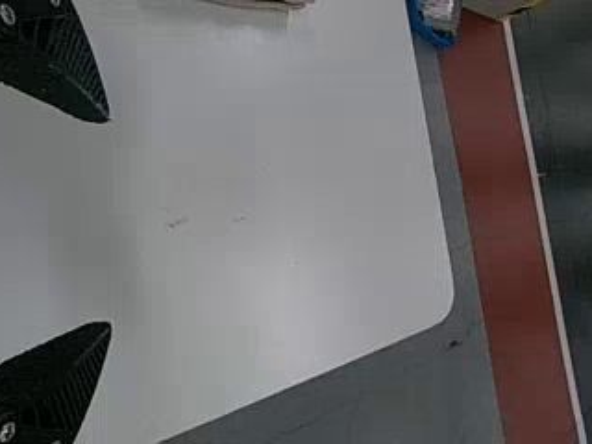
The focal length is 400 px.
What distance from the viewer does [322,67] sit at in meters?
0.385

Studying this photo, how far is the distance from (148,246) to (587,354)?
3358 millimetres

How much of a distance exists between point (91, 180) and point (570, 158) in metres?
3.639

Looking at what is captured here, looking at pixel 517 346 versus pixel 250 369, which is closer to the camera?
pixel 250 369

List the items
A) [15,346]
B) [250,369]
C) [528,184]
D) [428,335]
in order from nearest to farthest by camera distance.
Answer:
[15,346] → [250,369] → [428,335] → [528,184]

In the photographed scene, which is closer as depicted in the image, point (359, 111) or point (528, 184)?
point (359, 111)

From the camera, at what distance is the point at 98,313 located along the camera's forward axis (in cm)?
23.7

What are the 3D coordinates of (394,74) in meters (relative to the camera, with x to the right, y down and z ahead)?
(0.109, -0.164, 0.454)

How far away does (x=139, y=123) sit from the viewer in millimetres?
268

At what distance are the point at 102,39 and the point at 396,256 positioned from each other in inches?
12.71

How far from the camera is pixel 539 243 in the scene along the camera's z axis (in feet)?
8.460

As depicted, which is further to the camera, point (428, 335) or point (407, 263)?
point (428, 335)

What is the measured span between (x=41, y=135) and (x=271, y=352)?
218 mm

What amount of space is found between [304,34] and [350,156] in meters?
0.123

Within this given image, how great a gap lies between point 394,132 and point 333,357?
0.804ft

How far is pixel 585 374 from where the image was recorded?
106.92 inches

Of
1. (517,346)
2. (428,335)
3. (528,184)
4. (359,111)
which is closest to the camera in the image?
(359,111)

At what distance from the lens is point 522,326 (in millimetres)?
2295

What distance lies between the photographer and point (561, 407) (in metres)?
2.451

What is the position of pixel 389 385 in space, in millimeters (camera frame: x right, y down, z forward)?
(356, 629, 1568)

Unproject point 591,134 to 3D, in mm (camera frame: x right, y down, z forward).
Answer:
(2466, -738, 3512)

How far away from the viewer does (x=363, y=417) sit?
4.804 ft

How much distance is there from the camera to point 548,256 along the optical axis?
2.614 m
